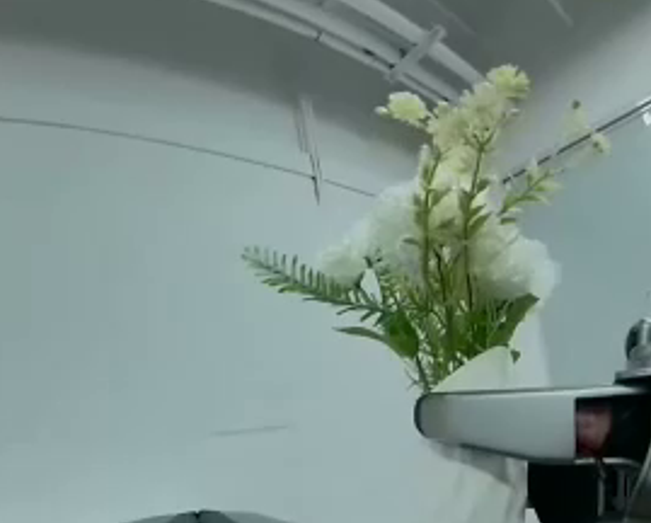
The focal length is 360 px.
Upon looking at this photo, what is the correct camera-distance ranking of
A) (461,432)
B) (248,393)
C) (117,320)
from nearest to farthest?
1. (461,432)
2. (117,320)
3. (248,393)

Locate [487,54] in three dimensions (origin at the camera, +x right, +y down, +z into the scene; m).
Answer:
(1.289, -1.568, 2.739)

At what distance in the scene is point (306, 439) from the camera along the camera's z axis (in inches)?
57.10

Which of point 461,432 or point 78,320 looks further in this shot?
point 78,320

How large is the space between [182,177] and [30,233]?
28.17 inches

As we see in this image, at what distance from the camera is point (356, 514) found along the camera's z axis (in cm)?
147.1

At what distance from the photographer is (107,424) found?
3.225 feet

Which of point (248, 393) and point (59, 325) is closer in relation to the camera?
point (59, 325)

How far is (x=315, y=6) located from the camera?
72.92 inches

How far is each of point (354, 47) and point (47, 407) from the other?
2364 mm

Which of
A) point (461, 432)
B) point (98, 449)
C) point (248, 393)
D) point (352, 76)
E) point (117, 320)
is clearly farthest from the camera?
point (352, 76)

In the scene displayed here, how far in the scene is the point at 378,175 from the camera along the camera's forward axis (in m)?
2.516

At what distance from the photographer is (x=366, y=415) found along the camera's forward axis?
1.701 metres

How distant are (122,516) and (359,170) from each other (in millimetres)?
2244

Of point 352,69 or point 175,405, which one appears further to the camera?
point 352,69

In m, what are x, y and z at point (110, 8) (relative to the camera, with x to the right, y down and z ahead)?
(-1.134, -1.570, 1.740)

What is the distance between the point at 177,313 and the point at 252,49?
1.900m

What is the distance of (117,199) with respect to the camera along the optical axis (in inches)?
52.25

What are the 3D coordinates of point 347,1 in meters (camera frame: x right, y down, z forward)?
(0.184, -1.365, 1.830)

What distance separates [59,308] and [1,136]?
2.668 feet

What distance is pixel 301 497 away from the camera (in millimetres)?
1332

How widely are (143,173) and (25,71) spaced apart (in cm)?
80.9

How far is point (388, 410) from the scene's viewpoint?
1803 mm
